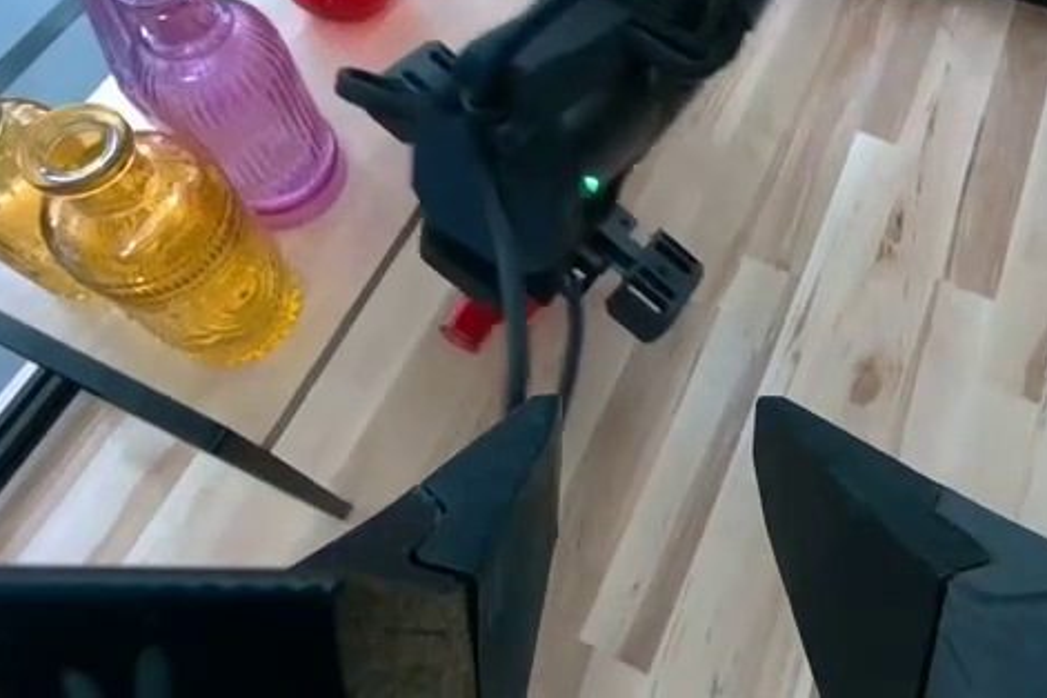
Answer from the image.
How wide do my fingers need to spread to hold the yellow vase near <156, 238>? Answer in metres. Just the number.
0.061
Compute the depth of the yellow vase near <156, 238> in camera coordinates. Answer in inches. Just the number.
9.7
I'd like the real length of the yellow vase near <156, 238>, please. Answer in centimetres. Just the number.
12.9
